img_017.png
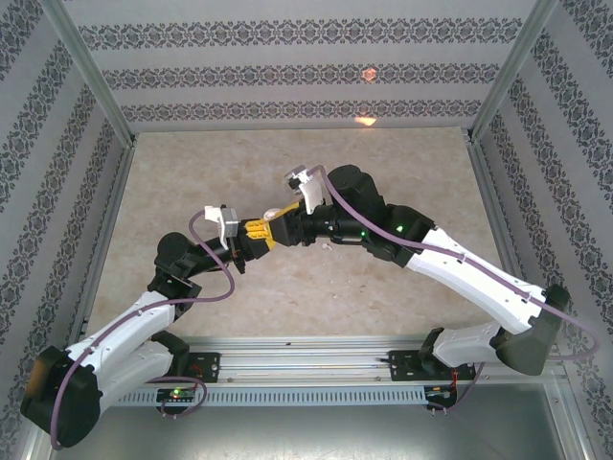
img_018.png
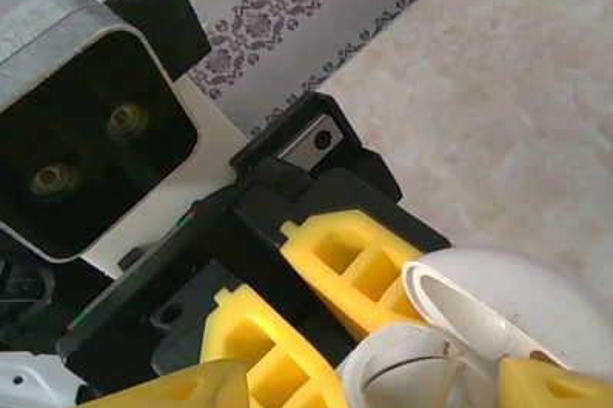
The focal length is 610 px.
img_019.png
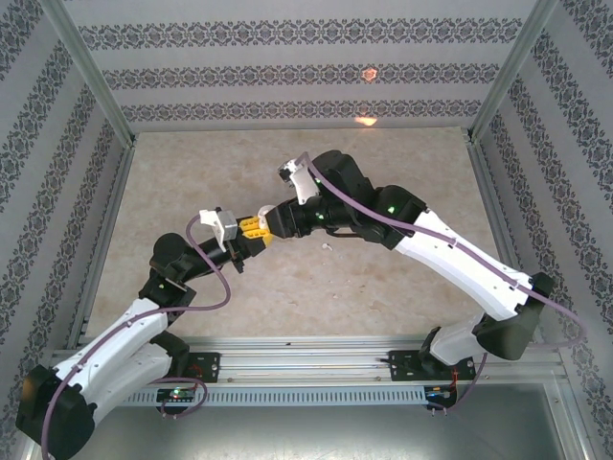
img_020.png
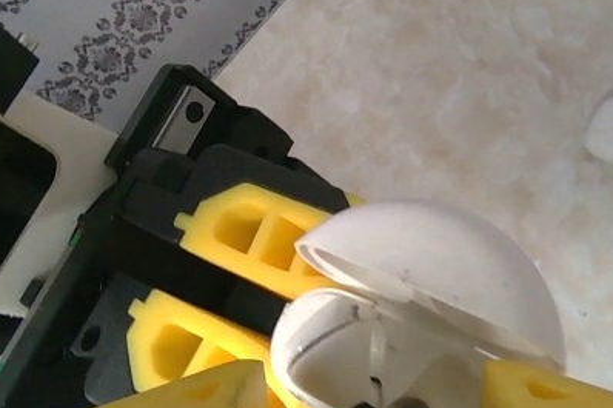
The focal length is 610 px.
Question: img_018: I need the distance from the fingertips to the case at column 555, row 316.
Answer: Something like 1.2 inches.

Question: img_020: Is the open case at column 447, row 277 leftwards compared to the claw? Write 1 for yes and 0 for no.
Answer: 0

